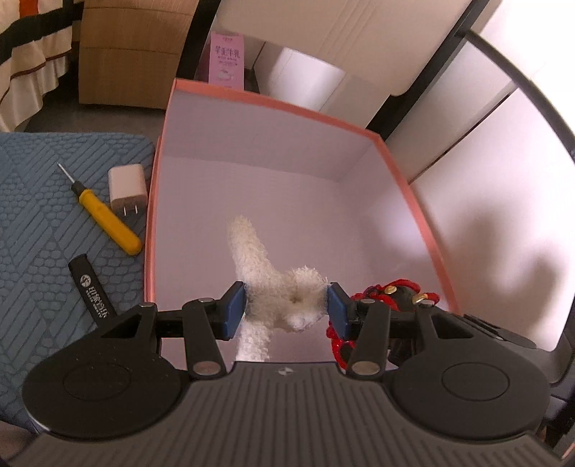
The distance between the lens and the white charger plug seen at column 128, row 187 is 246 mm.
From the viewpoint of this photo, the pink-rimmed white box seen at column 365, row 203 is 398 mm away.
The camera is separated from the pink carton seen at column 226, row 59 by 939 mm.
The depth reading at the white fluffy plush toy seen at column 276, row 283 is 140 mm.
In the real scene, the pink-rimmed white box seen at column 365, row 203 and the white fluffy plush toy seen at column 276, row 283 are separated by 293 mm, point to point.
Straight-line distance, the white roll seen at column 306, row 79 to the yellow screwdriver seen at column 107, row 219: 722 mm.
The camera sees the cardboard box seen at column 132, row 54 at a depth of 615 mm.
